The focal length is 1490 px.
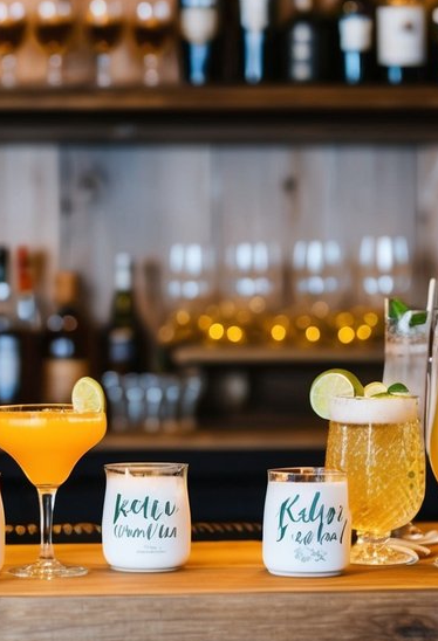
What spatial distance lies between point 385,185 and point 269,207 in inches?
10.1

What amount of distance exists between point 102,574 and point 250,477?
4.36 ft

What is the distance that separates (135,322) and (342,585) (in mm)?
1757

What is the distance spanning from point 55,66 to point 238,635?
6.26ft

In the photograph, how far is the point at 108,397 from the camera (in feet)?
9.91

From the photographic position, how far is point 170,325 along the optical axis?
126 inches

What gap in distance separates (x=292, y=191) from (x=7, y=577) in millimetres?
1847

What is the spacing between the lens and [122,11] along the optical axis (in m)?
3.16

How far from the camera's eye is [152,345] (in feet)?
10.5

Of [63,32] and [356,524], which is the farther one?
[63,32]

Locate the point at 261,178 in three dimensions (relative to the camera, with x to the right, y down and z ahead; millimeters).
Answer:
(93, -309, 3232)

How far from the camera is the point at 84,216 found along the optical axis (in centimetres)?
319

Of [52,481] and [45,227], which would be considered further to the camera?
[45,227]

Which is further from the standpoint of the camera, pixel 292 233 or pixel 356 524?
pixel 292 233

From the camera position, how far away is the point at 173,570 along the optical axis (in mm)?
1546

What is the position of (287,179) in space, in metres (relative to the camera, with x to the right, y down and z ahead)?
(0.15, -0.31, 3.24)

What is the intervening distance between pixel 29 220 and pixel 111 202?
18cm

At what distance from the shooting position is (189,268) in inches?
126

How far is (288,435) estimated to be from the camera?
290 centimetres

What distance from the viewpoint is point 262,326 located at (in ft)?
10.4

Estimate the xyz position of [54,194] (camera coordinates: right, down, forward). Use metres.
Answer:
(-0.35, -0.27, 3.19)
